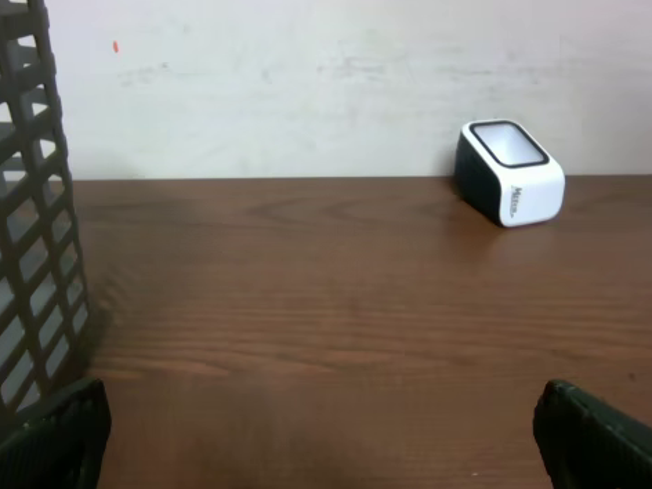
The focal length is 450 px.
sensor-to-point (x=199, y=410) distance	29.6 centimetres
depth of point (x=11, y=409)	23.3 centimetres
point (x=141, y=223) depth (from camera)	50.8 centimetres
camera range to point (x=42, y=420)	7.6 centimetres
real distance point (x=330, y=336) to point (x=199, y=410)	11.4 centimetres
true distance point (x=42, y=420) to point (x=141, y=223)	46.4 centimetres
